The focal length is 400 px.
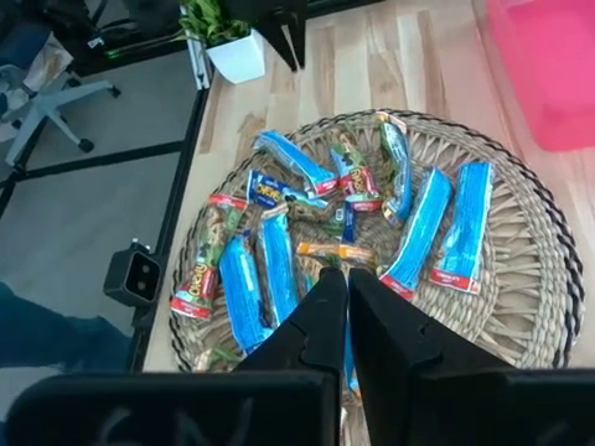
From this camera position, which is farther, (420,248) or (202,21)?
(202,21)

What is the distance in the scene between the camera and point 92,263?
1.593 meters

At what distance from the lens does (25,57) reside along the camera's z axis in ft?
5.477

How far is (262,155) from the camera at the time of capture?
462 millimetres

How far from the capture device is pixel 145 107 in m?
2.036

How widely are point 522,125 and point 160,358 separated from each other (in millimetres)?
424

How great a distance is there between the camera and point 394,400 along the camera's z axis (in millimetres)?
68

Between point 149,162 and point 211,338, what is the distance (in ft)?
5.181

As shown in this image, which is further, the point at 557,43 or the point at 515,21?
the point at 515,21

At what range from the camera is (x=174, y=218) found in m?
0.475

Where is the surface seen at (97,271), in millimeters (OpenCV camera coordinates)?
(-760, 187, 1563)

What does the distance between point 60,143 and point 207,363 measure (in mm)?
2134

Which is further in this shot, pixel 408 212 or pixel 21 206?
pixel 21 206

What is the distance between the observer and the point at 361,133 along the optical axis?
0.453 m

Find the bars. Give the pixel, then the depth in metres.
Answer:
(417, 229), 0.341 metres

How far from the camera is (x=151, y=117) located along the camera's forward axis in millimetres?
1974

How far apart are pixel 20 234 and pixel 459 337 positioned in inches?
84.60

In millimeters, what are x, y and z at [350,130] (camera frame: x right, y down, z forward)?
(56, -98, 425)
